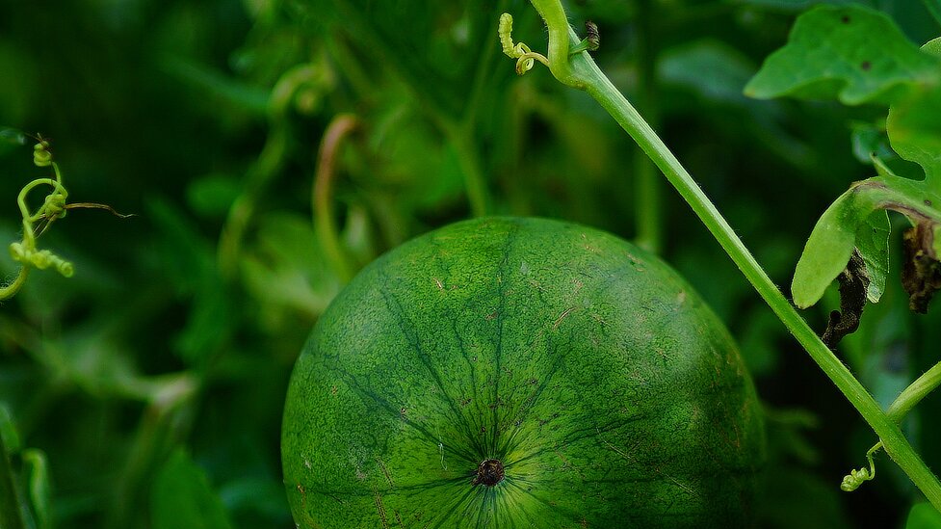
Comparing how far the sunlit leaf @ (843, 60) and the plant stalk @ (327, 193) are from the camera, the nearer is the sunlit leaf.
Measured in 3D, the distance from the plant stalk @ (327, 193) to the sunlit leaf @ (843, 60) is 28.7 cm.
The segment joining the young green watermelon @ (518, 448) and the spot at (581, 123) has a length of 35.5 cm.
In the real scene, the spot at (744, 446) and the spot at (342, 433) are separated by 14.1 cm, point to point.
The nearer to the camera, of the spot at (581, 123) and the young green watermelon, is the young green watermelon.
